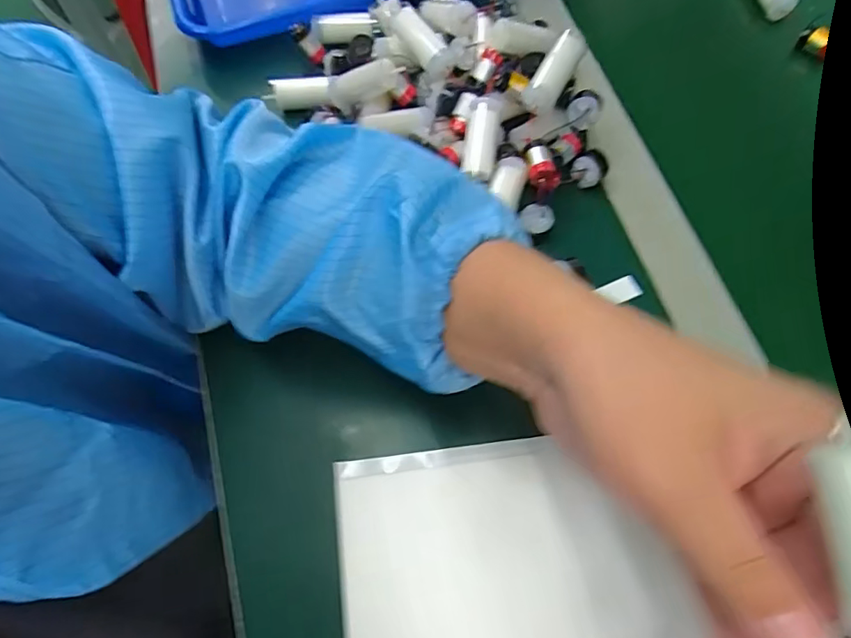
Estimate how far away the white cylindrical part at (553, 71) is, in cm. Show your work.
Edges: (580, 34), (530, 112)
True size ≈ 6.0 cm
Size in the image = √((580 − 530)² + (112 − 34)²) = 93 px
Focal length ≈ 550 px
Distance from the camera = focal length × true size / size in the image = 550 × 6.0 / 93 = 35.5 cm
